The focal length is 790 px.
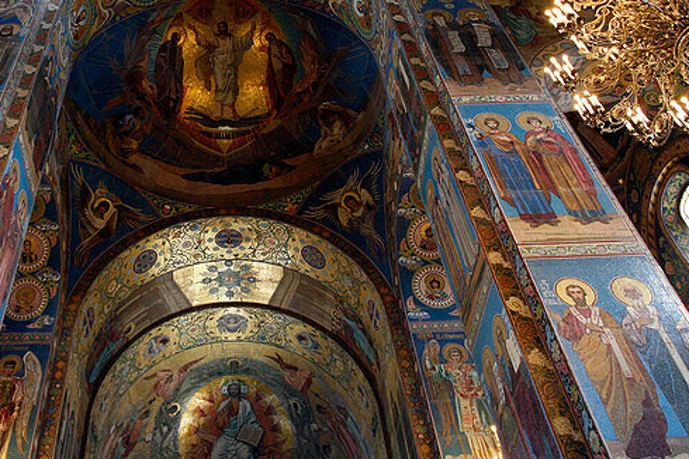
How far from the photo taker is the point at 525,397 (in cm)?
760

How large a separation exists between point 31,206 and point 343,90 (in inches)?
249

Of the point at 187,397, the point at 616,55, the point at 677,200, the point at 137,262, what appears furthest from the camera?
the point at 187,397

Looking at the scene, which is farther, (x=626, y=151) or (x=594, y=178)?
(x=626, y=151)

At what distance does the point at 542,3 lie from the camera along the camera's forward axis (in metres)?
12.9

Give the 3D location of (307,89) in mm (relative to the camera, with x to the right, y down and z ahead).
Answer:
(-688, -2507, 14067)

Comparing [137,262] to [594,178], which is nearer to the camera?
[594,178]

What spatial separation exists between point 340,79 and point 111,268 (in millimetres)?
5204

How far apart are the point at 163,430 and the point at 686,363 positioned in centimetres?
1190

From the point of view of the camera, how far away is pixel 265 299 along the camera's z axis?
1539 centimetres

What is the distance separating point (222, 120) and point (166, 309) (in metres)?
3.73

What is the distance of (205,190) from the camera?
14.2 metres

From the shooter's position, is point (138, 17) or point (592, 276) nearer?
point (592, 276)

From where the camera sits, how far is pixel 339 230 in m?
14.2

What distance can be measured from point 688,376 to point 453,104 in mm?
3832

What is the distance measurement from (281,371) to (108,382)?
12.4 feet

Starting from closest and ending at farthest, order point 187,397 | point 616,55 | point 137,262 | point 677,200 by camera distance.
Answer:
point 616,55
point 677,200
point 137,262
point 187,397

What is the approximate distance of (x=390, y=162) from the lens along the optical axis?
12.5m

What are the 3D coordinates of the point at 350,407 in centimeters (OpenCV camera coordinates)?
(3, 330, 1571)

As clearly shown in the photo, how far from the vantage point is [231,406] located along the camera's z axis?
55.7ft

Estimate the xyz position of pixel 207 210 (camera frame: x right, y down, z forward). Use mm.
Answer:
(-2466, -339, 14005)

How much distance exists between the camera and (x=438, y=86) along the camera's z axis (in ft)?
32.3

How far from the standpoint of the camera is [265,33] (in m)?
13.6
